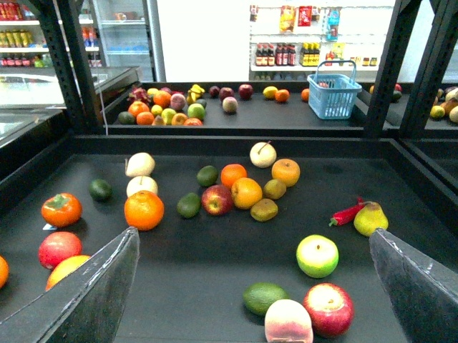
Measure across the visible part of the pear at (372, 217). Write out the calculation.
Physical span ≈ 6.9 cm
Edges: (356, 227), (383, 212)
Apparent span = √((383 − 356)² + (227 − 212)²) = 31 px
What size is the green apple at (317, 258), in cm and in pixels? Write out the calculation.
Physical span ≈ 8.5 cm
Edges: (317, 234), (317, 277)
Apparent span = 277 − 234 = 43 px
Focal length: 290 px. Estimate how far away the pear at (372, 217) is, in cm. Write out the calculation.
Distance from the camera = focal length × physical span / apparent span = 290 × 6.9 / 31 = 64.5 cm
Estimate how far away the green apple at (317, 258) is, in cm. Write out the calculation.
Distance from the camera = focal length × physical span / apparent span = 290 × 8.5 / 43 = 57.3 cm
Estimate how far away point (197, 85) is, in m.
1.775
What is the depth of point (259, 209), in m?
0.726
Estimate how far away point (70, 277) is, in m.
0.071
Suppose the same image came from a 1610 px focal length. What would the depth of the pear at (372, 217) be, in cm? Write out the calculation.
Distance from the camera = focal length × physical span / apparent span = 1610 × 6.9 / 31 = 358.4 cm
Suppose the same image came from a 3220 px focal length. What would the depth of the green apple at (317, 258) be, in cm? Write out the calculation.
Distance from the camera = focal length × physical span / apparent span = 3220 × 8.5 / 43 = 636.5 cm
